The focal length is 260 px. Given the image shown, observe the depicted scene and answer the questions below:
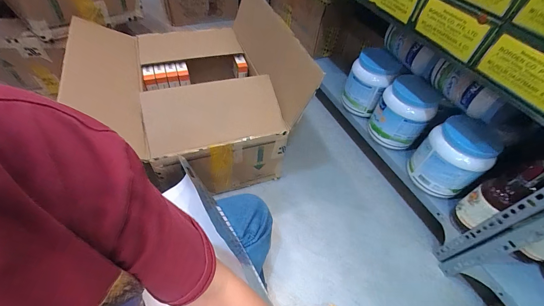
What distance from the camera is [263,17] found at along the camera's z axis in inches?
31.34

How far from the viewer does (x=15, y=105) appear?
0.161 m

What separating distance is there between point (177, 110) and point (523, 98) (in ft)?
2.215

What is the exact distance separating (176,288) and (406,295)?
586mm

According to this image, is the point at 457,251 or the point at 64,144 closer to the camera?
the point at 64,144

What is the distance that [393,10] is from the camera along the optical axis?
570 mm

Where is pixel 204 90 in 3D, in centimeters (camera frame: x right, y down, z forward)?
(-16.9, -15.7, 65.1)

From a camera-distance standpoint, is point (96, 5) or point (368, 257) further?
point (96, 5)

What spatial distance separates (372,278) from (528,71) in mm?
523

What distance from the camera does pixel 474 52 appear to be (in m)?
0.454

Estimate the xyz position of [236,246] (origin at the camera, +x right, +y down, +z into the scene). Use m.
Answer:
(-0.069, 0.183, 0.509)

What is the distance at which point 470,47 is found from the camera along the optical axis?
45.6 cm

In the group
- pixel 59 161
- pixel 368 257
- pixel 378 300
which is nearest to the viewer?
pixel 59 161

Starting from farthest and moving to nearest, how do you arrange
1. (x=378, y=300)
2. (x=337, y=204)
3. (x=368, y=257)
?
(x=337, y=204) → (x=368, y=257) → (x=378, y=300)

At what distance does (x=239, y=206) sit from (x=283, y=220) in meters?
0.201

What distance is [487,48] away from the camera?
1.432 feet

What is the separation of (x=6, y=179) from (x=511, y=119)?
85.3 cm

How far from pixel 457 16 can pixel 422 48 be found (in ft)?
0.552

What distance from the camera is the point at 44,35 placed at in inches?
29.86

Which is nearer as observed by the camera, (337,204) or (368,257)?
(368,257)

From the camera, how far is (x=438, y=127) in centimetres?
64.2

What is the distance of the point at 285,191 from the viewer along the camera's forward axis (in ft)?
2.582

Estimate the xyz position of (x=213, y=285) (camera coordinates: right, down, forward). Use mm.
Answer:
(-74, 167, 327)
